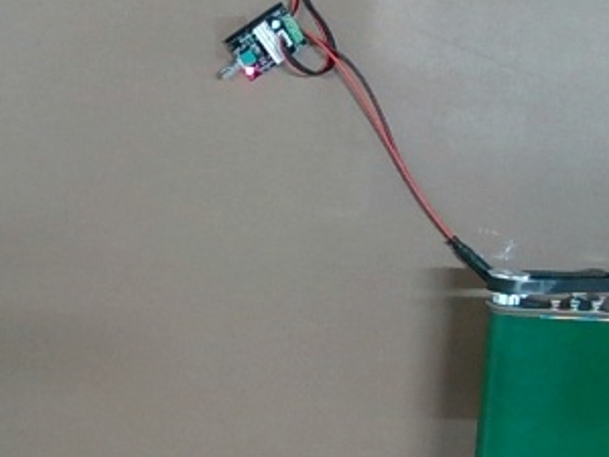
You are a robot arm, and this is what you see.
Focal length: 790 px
Please work out how wide the small circuit board at <260, 45> is.
(A) 7.2 centimetres
(B) 3.6 centimetres
(C) 14.6 centimetres
Answer:
(B) 3.6 centimetres
Need to know how long the small circuit board at <260, 45> is before moving on.
(A) 3.4 centimetres
(B) 21.3 centimetres
(C) 6.3 centimetres
(D) 11.6 centimetres
Answer:
(C) 6.3 centimetres
Guess how far the small circuit board at <260, 45> is from the lens.
(A) 55.9 centimetres
(B) 91.7 centimetres
Answer:
(A) 55.9 centimetres
